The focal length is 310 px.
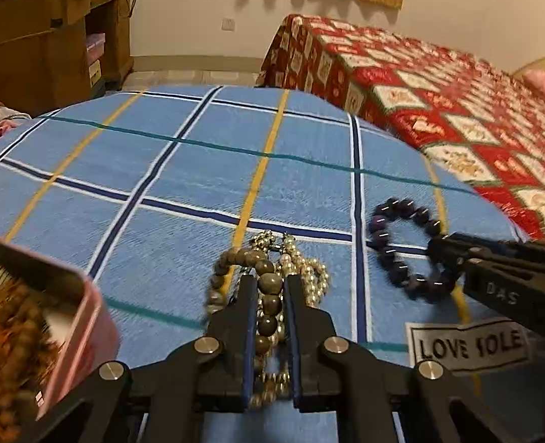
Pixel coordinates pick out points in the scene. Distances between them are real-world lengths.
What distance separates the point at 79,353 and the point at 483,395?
21.0cm

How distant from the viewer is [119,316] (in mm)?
147

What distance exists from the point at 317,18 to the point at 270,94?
94.2 centimetres

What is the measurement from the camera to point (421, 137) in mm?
391

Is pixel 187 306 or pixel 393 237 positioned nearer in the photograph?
pixel 187 306

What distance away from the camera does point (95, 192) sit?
0.201 meters

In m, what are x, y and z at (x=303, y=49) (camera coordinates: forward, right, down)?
(0.874, 0.102, -0.543)

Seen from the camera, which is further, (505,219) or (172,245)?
(505,219)

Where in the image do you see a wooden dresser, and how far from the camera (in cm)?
(31,43), 65.4 cm

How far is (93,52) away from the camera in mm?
1126

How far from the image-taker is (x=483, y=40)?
184.5cm

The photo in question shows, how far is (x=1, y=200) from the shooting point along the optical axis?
0.174 meters

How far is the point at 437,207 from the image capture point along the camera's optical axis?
240mm

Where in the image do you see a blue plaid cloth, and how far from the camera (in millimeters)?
(163, 179), 221 millimeters

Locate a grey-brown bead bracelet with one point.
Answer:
(263, 286)

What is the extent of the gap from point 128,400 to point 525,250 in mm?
231

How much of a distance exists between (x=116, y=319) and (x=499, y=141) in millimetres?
561

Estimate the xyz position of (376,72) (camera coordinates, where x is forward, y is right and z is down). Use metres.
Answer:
(0.545, 0.210, -0.293)

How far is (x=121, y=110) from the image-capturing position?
27.6 cm

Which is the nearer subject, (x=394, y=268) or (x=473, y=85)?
(x=394, y=268)
